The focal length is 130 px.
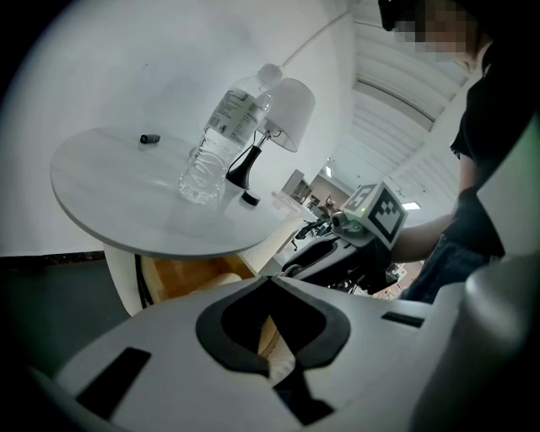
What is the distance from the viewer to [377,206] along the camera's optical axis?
0.409ft

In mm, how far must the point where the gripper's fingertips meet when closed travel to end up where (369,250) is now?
117

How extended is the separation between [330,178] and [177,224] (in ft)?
17.182

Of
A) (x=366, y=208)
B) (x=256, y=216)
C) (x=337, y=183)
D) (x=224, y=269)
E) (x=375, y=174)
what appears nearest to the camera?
(x=366, y=208)

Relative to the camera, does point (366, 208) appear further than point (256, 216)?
No

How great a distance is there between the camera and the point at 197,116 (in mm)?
437

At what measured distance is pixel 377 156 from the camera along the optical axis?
2.190 metres

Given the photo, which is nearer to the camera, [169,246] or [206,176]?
[169,246]

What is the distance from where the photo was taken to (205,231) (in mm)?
142

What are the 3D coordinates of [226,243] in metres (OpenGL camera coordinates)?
(-0.052, -0.034, -0.149)

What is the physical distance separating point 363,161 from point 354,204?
3.847m

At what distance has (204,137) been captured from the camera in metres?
0.140

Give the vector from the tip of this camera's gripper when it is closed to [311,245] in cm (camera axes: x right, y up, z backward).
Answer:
(6.5, 0.2, -9.9)

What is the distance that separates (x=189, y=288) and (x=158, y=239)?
9.64 inches

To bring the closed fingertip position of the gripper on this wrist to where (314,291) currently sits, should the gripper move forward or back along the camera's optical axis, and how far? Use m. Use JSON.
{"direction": "back", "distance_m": 0.032}

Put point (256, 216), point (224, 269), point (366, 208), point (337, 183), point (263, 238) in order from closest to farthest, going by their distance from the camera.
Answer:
1. point (366, 208)
2. point (263, 238)
3. point (256, 216)
4. point (224, 269)
5. point (337, 183)

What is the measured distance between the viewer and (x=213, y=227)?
0.513ft

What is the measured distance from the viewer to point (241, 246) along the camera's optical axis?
0.160 m

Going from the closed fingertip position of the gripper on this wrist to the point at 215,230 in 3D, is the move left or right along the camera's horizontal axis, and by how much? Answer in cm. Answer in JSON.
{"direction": "left", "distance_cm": 7.6}

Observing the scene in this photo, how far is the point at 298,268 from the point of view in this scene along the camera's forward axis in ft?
0.592

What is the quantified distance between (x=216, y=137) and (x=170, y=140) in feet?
1.383

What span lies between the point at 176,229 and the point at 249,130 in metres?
0.148

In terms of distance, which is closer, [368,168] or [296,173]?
[296,173]

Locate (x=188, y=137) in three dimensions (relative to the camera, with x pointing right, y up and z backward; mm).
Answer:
(-374, 365, -477)

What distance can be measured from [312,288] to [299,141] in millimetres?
394

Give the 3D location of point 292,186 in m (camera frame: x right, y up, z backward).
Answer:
(0.275, 0.349, -1.463)

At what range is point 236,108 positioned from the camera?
123mm
